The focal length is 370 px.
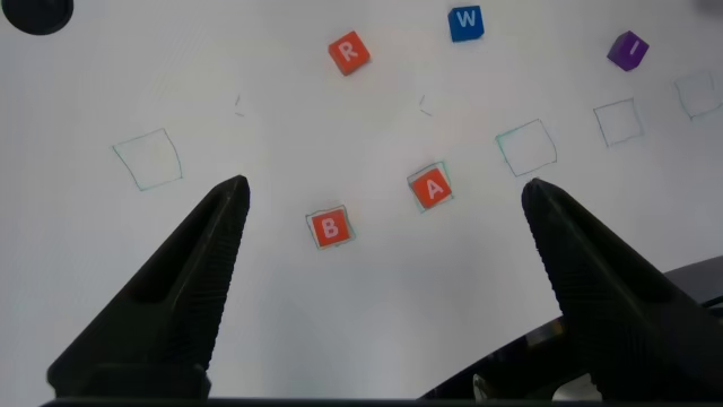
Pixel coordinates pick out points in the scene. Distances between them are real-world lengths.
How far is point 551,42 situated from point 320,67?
0.26m

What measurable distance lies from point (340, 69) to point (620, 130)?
321mm

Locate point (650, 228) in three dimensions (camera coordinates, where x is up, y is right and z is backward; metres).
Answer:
(-0.030, 0.335, -0.410)

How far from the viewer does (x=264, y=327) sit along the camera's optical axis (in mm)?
351

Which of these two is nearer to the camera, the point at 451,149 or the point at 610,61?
the point at 451,149

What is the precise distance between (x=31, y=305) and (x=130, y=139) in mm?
173

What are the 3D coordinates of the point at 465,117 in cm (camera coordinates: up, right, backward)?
(8.9, 11.7, -38.2)

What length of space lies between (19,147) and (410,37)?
38.3 cm

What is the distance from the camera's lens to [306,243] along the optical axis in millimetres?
358

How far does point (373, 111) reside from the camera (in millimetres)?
368

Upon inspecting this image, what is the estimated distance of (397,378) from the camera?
36.7cm

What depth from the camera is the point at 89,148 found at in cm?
33.4

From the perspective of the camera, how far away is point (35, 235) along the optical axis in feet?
1.07

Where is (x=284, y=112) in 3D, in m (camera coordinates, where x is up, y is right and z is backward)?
(0.088, -0.069, -0.356)

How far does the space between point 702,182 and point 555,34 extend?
0.806 ft

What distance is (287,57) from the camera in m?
0.36

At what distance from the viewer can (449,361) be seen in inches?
14.77

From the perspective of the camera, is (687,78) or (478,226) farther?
(687,78)

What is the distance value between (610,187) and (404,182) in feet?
0.78

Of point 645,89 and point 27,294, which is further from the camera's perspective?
point 645,89

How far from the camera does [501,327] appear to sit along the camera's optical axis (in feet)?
1.26
